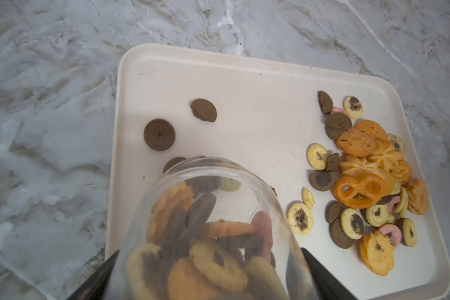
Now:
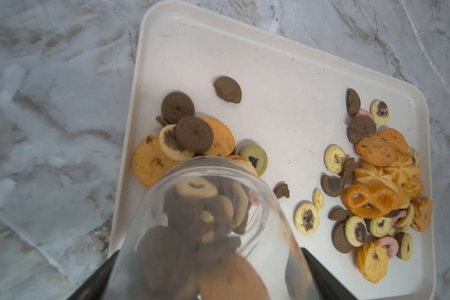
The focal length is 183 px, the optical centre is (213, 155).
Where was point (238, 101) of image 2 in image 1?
[214, 119]
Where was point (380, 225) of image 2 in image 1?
[377, 214]
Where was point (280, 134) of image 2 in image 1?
[260, 141]
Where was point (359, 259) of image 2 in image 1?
[362, 252]
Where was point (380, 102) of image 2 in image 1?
[351, 98]
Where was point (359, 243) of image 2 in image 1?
[359, 235]
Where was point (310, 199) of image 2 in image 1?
[299, 199]
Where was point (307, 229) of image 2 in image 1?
[302, 228]
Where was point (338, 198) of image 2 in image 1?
[329, 192]
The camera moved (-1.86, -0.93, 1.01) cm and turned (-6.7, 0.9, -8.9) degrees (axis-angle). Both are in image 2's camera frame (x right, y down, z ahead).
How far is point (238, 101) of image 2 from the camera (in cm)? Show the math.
Same point in image 1: (214, 119)
Lens distortion: small
Without the rotation = (214, 119) rotated by (6.7, -0.9, 8.9) degrees = (219, 97)
Disparity in x = 219 - 238 = -19 px
Pixels from centre = 219 - 213 = 6 px
Depth = (focal length * move right - pixels from centre * move ahead) / disparity = (183 * (-1.86) - 6 * 1.01) / (-19) = (-340.38 - 6.06) / (-19) = -346.44 / (-19) = 18.2 cm
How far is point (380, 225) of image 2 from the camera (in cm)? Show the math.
Same point in image 1: (377, 214)
Lens distortion: small
Without the rotation = (377, 214) rotated by (6.7, -0.9, 8.9) degrees = (357, 214)
Disparity in x = 357 - 380 = -23 px
Pixels from centre = 357 - 213 = 144 px
Depth = (focal length * move right - pixels from centre * move ahead) / disparity = (183 * (-1.86) - 144 * 1.01) / (-23) = (-340.38 - 145.44) / (-23) = -485.82 / (-23) = 21.1 cm
